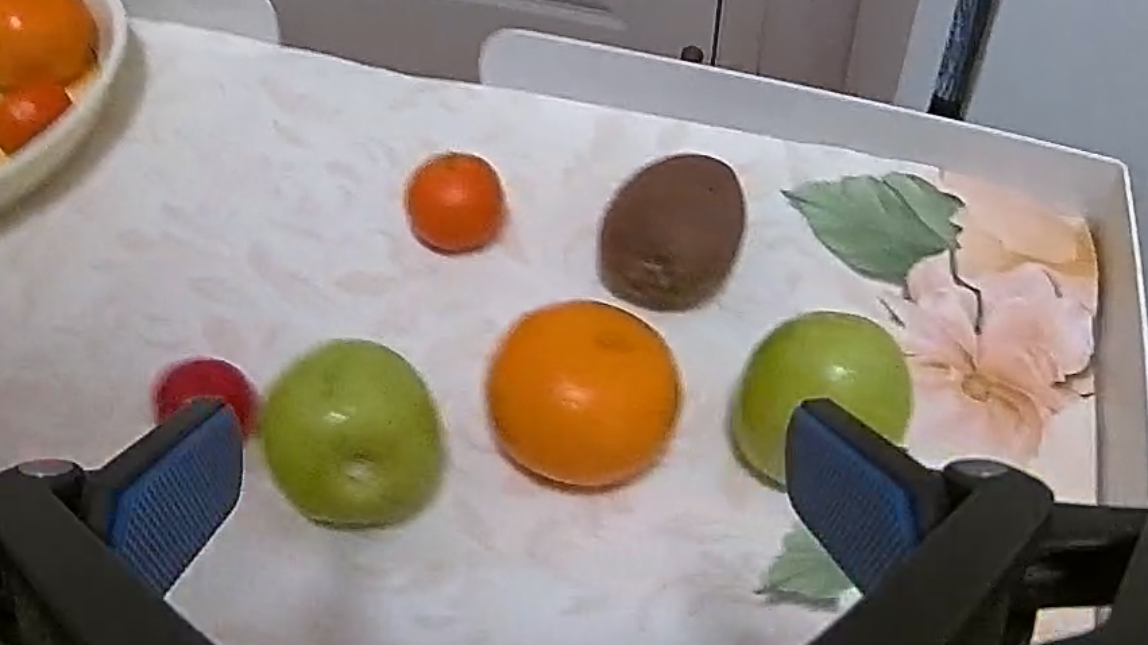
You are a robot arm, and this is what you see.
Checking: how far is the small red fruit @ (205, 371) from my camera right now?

30.3 cm

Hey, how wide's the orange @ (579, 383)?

5.6 cm

